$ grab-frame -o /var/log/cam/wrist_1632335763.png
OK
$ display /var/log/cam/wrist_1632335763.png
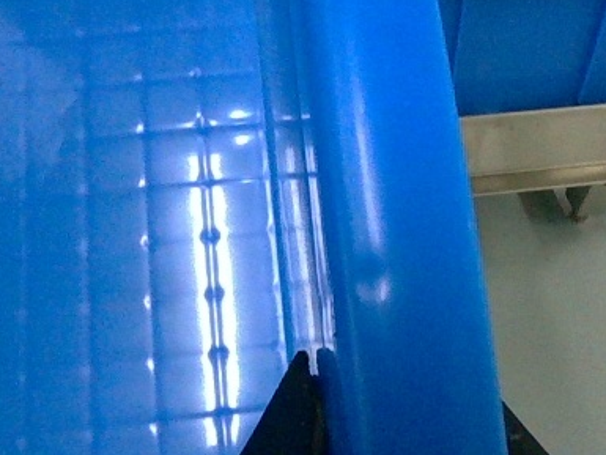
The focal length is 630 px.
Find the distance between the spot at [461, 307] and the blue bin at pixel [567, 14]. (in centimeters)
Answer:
~58 centimeters.
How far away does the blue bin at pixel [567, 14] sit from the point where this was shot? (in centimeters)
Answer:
~56 centimeters.
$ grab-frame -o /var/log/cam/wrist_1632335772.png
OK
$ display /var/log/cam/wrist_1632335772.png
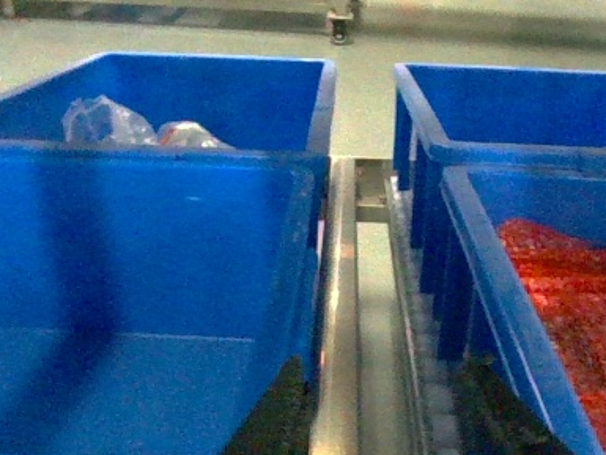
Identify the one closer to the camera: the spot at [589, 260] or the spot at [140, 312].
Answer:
The spot at [589, 260].
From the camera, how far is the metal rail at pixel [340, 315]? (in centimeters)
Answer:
~58 centimeters.
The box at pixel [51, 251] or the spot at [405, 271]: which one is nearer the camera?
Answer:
The box at pixel [51, 251].
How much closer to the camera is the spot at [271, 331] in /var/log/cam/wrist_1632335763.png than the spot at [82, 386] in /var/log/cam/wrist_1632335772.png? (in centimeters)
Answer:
28 centimeters.
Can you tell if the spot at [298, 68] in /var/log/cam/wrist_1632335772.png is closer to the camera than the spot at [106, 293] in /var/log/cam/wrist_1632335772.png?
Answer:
No.
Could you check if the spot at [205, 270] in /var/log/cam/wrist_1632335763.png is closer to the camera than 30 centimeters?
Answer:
Yes.
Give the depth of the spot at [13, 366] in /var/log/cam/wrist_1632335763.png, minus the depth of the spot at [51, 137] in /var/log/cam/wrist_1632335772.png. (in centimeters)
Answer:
-55 centimeters.
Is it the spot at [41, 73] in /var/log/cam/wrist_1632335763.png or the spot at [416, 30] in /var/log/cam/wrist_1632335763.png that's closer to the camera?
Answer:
The spot at [416, 30] in /var/log/cam/wrist_1632335763.png.
